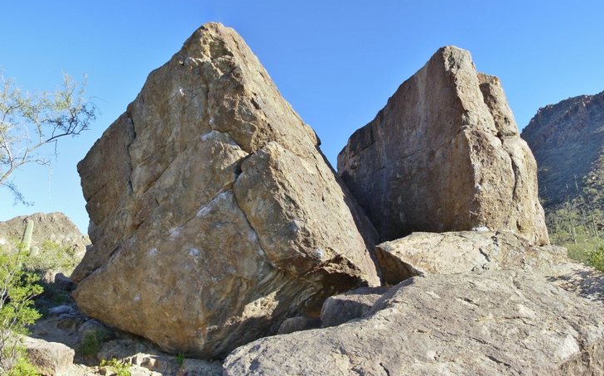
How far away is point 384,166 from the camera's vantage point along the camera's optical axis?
1026 cm

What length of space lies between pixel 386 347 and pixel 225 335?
332 centimetres

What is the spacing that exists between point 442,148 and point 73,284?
8.40 meters

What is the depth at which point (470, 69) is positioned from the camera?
29.9ft

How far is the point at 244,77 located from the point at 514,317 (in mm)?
4975

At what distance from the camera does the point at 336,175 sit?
9.89 meters

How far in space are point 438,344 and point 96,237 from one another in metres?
6.63

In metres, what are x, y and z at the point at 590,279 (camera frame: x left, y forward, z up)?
(-3.63, 6.58, -1.15)

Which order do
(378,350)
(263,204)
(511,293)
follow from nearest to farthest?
(378,350) → (511,293) → (263,204)

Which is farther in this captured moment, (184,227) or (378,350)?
(184,227)

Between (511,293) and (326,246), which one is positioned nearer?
(511,293)

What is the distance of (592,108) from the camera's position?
39.3m

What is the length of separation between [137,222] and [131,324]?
1526 millimetres

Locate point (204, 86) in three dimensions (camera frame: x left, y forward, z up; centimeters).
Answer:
(151, 815, 157)

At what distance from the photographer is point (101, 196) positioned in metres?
9.67

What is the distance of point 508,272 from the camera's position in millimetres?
6185

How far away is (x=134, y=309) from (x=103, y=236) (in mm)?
1684

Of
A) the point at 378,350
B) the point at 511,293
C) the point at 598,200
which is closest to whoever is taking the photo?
the point at 378,350

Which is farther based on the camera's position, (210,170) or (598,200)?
(598,200)

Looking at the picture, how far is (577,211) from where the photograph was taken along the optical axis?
2689 centimetres

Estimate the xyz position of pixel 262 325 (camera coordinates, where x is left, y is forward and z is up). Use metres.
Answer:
(0.57, 7.47, -1.96)

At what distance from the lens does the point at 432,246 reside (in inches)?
292

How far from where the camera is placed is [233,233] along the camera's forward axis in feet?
23.6
